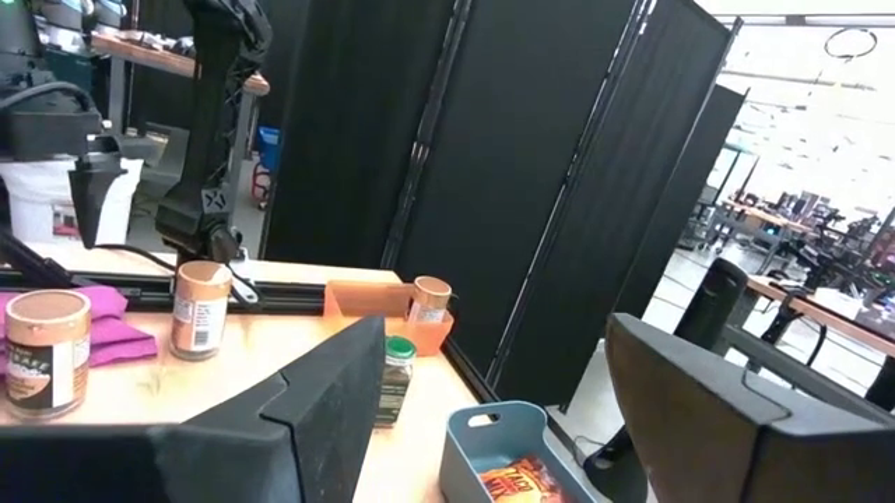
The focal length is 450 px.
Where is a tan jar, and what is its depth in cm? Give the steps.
Position in the image: (203, 277)
Edge pixels: (195, 359), (206, 261)
Size in the image = sqrt((206 - 195)^2 + (359 - 261)^2) = 99 px
Physical size ≈ 12.0 cm
Depth = focal length * physical size / size in the image = 450 * 12.0 / 99 = 54.5 cm
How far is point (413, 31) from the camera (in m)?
1.306
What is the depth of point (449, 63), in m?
1.299
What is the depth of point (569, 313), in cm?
193.2
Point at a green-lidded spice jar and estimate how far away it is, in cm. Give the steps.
Position in the image: (399, 347)
Edge pixels: (391, 424), (402, 337)
Size in the image = sqrt((402 - 391)^2 + (424 - 337)^2) = 88 px
Physical size ≈ 11.0 cm
Depth = focal length * physical size / size in the image = 450 * 11.0 / 88 = 56.2 cm
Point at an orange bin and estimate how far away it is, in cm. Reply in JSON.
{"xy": [355, 299], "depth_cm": 76.3}
